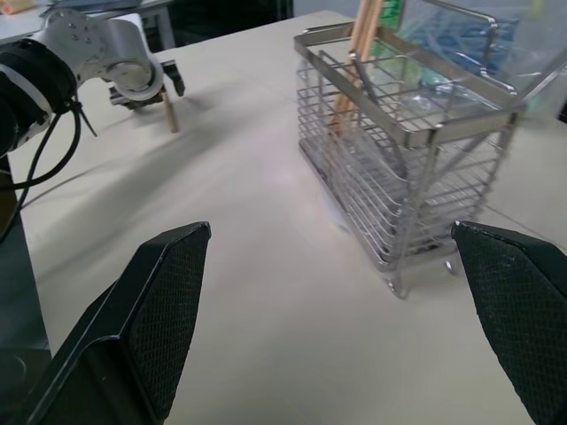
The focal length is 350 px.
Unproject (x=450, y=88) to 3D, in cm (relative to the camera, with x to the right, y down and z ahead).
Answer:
(12.7, -9.2, 25.7)

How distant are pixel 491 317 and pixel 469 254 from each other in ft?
0.056

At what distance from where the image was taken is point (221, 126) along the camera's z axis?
1.658ft

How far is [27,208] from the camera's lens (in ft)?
1.293

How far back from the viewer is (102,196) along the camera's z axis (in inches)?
15.81

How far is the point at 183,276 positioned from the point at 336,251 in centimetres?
25.1

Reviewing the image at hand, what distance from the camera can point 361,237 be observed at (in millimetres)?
315

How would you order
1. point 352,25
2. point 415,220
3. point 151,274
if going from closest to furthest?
point 151,274 → point 415,220 → point 352,25

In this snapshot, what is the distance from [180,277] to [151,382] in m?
0.022

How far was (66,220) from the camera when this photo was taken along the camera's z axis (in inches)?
14.73

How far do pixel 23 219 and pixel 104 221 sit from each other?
0.321 feet

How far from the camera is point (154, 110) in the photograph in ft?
1.808

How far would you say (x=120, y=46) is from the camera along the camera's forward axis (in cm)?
38.5

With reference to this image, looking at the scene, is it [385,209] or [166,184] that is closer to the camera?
[385,209]

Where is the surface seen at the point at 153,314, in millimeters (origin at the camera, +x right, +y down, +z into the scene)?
(-23, 19, 64)

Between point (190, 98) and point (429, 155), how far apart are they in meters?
0.464

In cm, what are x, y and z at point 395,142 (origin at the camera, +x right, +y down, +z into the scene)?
(7.6, -4.5, 22.7)

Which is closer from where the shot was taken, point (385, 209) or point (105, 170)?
point (385, 209)

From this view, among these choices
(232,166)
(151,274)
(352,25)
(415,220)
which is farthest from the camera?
(232,166)

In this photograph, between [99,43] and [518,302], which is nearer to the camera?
[518,302]

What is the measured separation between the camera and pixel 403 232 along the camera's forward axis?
0.260 m

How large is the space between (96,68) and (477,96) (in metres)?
0.366

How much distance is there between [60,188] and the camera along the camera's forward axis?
41.7 cm
